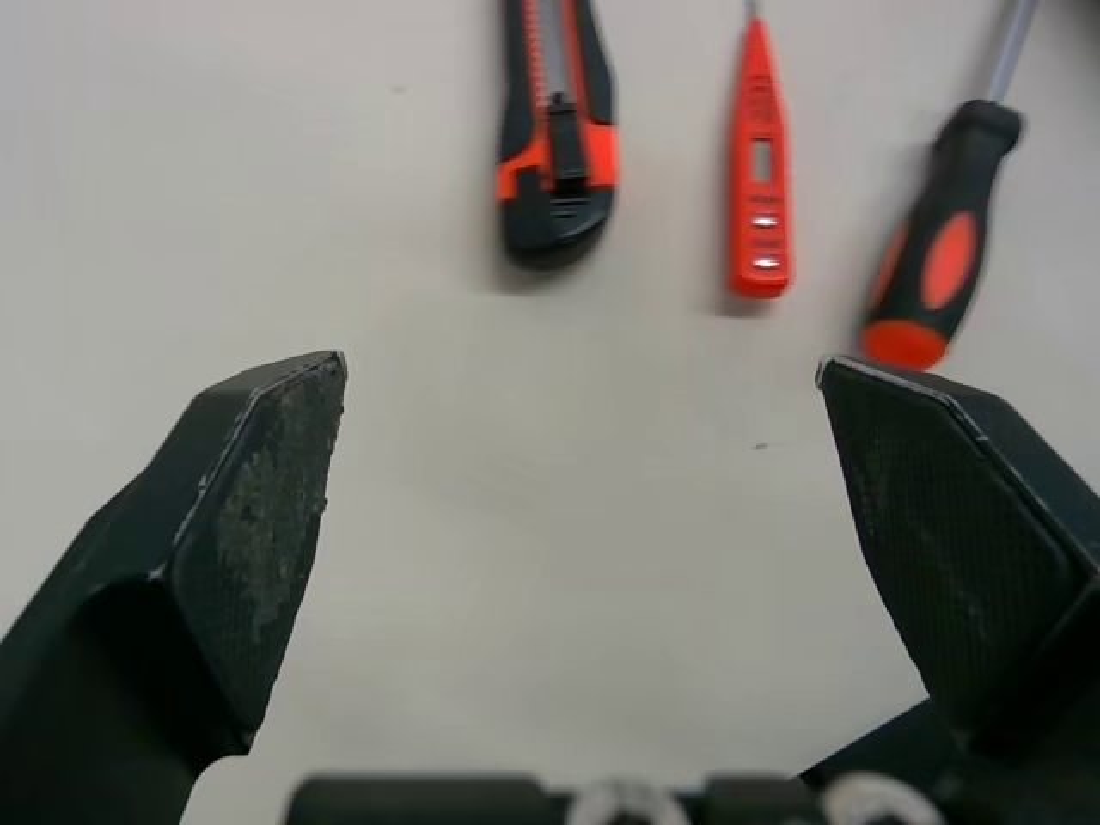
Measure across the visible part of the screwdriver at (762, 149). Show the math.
Real size ≈ 1.8 cm
Opposite edges: (731, 149), (786, 149)
Size in the image = 786 - 731 = 55 px
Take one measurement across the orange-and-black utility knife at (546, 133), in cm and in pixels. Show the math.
Real size ≈ 3.7 cm
Opposite edges: (502, 133), (614, 133)
Size in the image = 614 - 502 = 112 px
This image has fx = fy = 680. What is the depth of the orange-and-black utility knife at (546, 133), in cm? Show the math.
Depth = focal length * real size / size in the image = 680 * 3.7 / 112 = 22.5 cm
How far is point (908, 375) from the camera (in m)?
0.083
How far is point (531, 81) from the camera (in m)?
0.228
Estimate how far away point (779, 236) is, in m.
0.205
